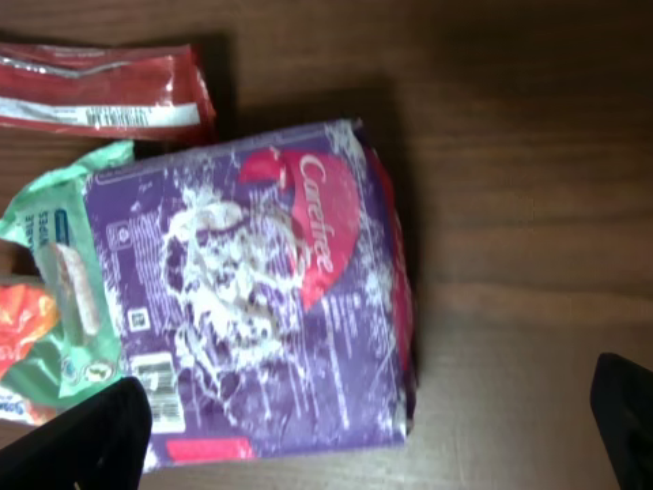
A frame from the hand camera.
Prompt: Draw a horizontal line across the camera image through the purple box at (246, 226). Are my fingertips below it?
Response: Yes

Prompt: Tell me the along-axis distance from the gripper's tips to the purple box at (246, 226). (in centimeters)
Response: 7.1

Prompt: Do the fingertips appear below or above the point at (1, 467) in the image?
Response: Above

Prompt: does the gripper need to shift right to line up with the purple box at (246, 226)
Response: No

